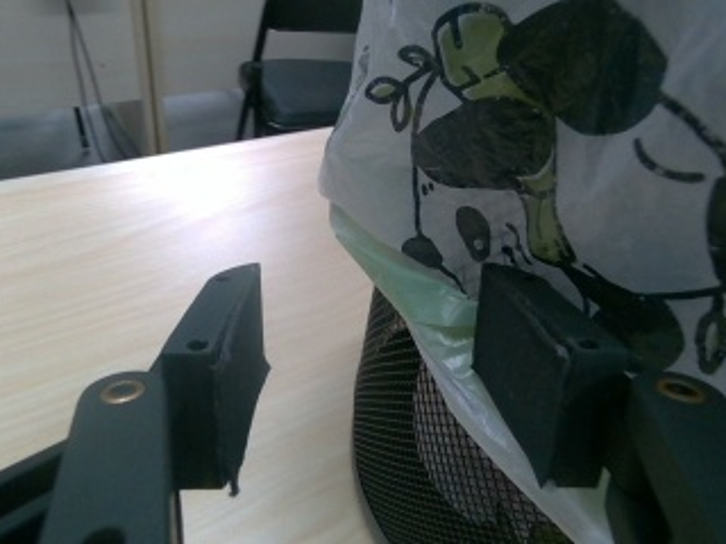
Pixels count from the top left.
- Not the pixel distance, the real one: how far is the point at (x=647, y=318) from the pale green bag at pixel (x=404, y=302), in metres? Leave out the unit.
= 0.053
